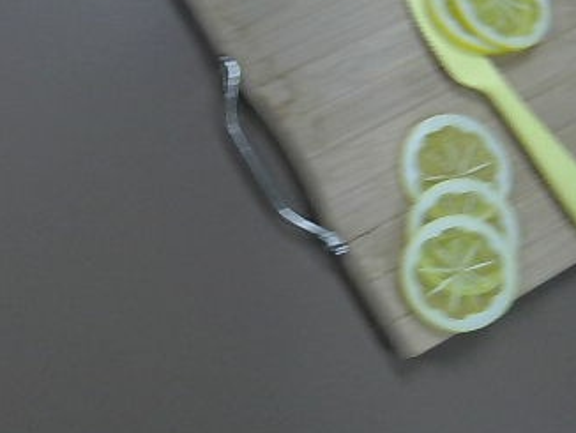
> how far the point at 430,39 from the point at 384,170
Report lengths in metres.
They're about 0.074 m apart.
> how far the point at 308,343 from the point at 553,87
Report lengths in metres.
They're about 0.190 m apart.
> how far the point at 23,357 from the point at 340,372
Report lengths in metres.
They're about 0.151 m apart.
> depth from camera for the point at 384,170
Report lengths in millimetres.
It's roughly 415 mm from the lens.
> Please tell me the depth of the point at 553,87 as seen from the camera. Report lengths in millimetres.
447 mm.
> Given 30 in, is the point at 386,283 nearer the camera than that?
Yes
